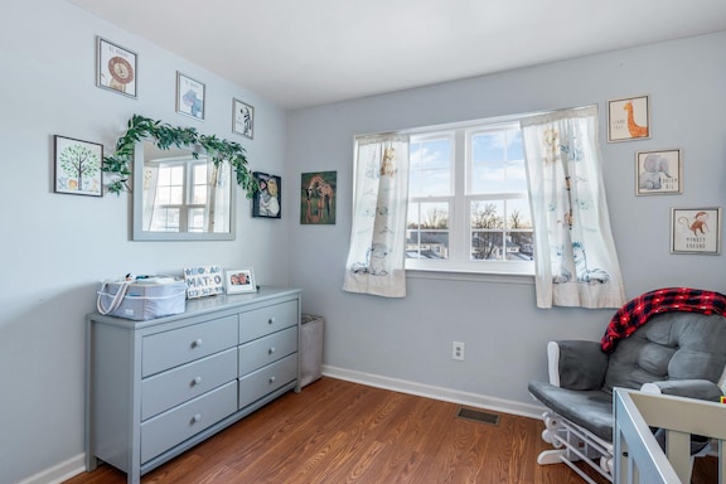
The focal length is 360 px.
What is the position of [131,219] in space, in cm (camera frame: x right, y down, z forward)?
(-137, -13, 210)

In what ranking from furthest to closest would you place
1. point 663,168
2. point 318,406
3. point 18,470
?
point 318,406, point 663,168, point 18,470

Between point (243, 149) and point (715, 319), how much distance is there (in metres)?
3.09

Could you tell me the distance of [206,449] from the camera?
6.75 ft

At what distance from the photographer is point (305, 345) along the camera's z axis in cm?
296

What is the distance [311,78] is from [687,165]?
8.16 ft

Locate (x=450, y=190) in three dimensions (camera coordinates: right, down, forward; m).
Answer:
(0.68, -0.40, 2.84)

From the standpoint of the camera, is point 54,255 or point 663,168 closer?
point 54,255

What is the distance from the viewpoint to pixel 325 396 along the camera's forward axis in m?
2.79

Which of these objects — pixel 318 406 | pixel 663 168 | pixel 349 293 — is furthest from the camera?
pixel 349 293

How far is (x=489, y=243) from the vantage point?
2.73 m

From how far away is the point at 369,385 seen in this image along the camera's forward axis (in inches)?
119

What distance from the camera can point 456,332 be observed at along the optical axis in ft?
8.97

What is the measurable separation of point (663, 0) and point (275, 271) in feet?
10.1

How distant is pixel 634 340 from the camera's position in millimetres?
2073

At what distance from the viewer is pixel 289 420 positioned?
241 cm

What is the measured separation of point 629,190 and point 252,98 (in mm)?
2824

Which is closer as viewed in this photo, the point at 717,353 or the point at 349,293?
the point at 717,353

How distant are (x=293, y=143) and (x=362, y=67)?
3.63ft

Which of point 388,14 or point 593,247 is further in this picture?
point 593,247

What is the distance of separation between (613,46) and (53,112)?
316cm

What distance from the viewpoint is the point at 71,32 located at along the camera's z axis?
6.01ft

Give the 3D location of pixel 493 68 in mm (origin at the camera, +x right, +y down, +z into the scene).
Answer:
(909, -1210, 2558)
